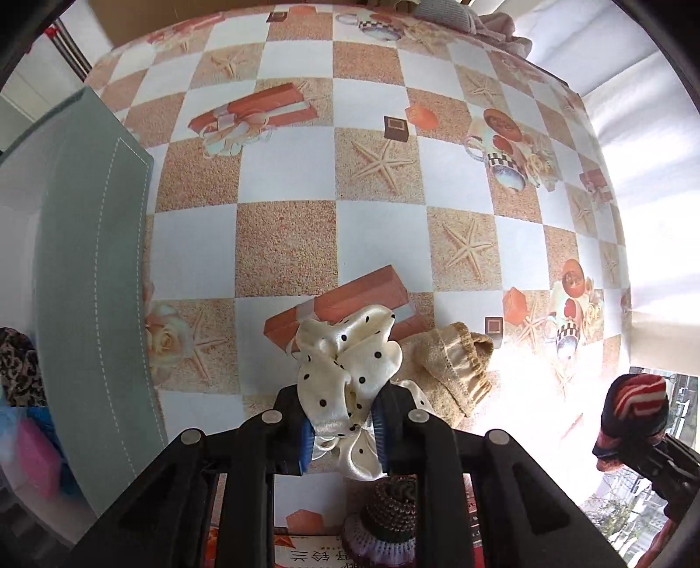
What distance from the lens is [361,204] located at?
0.561ft

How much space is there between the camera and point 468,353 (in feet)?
0.477

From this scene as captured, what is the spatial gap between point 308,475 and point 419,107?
303 millimetres

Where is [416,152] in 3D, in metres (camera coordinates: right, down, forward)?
(0.056, -0.111, 0.179)

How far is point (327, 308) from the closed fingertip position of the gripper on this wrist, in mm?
46

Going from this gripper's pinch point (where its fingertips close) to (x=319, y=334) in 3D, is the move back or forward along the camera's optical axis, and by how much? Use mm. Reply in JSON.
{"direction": "back", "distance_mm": 29}

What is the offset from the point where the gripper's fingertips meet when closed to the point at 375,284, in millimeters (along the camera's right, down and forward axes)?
(21, -43, 40)

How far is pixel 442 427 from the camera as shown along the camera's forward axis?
0.071 meters

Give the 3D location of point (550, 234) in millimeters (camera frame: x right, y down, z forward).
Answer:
(198, -61, 197)

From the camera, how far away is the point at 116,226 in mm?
113

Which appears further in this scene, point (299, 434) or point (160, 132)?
point (160, 132)

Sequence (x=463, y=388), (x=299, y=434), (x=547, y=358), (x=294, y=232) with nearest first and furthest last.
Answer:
1. (x=299, y=434)
2. (x=463, y=388)
3. (x=294, y=232)
4. (x=547, y=358)

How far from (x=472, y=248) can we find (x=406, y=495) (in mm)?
178

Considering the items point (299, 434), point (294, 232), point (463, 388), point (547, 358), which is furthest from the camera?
point (547, 358)

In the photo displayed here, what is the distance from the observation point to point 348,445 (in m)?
0.113

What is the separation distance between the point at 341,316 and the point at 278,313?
0.127 ft

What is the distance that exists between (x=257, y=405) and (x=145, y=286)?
0.368 feet

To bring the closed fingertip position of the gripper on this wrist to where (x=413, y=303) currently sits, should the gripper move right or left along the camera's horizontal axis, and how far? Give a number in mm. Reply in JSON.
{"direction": "right", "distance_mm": 47}

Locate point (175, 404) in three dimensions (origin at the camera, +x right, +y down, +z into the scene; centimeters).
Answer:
(-11.6, 7.4, 14.9)

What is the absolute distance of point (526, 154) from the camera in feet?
0.650

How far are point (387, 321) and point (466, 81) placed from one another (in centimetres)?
27.4

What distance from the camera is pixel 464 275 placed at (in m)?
0.181

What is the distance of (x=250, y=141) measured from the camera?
161mm

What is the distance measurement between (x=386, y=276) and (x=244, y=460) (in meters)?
0.138

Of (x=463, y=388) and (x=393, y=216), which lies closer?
(x=463, y=388)

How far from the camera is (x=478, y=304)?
7.16 inches

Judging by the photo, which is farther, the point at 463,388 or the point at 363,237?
the point at 363,237
